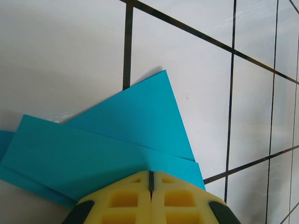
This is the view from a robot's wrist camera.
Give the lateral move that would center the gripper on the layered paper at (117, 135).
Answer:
1.5 centimetres left.
